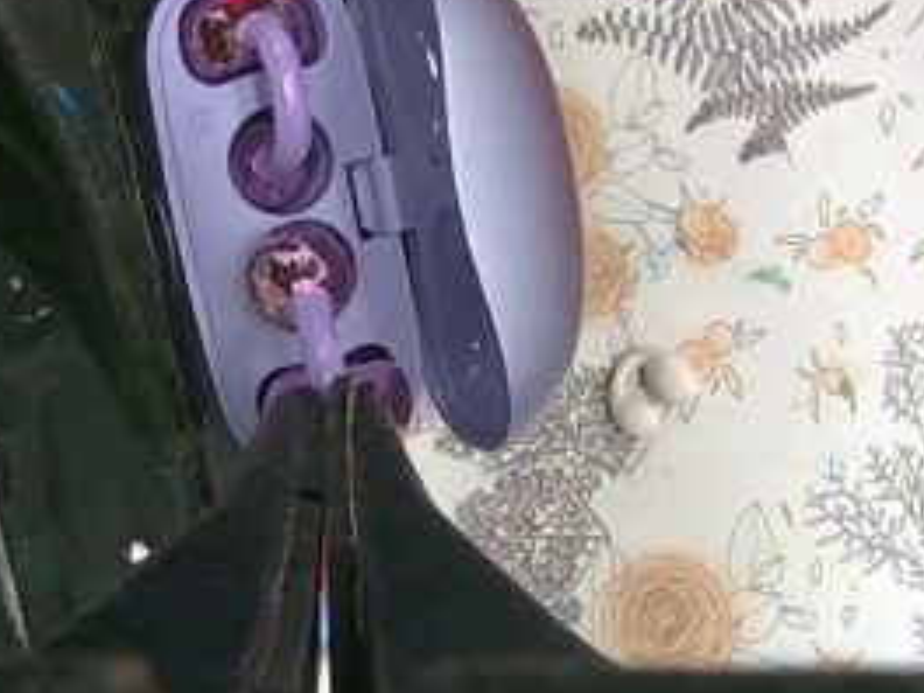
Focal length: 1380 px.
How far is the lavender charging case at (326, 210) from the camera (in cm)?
16.0
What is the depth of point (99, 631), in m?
0.083
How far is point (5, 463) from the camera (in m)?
0.417
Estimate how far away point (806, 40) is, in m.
0.430
